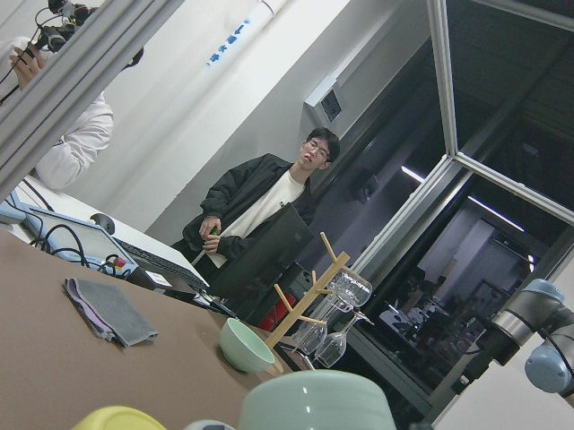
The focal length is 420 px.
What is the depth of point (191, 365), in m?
0.706
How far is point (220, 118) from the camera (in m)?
2.596
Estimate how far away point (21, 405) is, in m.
0.371
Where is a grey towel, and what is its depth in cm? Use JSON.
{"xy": [108, 311], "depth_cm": 63.1}
